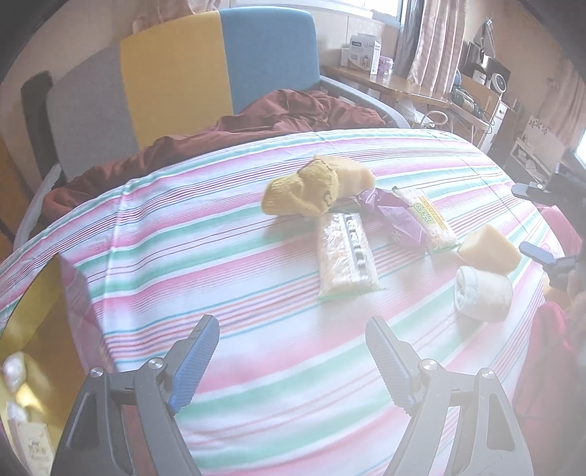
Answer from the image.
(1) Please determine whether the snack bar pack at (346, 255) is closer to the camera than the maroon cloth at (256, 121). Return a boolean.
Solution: True
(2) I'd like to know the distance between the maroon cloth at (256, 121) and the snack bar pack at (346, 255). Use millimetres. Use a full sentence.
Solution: A string stretched from the maroon cloth at (256, 121) to the snack bar pack at (346, 255) would measure 398 mm.
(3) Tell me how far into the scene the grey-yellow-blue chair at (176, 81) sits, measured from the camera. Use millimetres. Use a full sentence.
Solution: Along the camera's viewing axis, the grey-yellow-blue chair at (176, 81) is 514 mm out.
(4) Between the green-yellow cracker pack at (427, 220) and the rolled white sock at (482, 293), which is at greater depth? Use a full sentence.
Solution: Out of the green-yellow cracker pack at (427, 220) and the rolled white sock at (482, 293), the one further from the camera is the green-yellow cracker pack.
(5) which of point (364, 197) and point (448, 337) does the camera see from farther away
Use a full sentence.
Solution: Seen from the camera, of point (364, 197) and point (448, 337) the further one is point (364, 197).
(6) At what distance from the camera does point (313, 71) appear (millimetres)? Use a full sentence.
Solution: The distance from the camera to point (313, 71) is 667 mm.
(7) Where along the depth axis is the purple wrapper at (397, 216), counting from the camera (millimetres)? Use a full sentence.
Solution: Judging by eye, the purple wrapper at (397, 216) is 204 mm from the camera.
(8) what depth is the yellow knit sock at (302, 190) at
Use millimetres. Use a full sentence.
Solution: Judging by eye, the yellow knit sock at (302, 190) is 209 mm from the camera.
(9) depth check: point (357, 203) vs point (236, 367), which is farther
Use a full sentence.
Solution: From the camera's viewpoint, the farther of point (357, 203) and point (236, 367) is point (357, 203).
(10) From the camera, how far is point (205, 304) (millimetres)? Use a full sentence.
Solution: From where the picture was taken, point (205, 304) is about 183 mm away.
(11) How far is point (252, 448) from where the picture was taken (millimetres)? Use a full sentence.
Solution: Judging by eye, point (252, 448) is 117 mm from the camera.
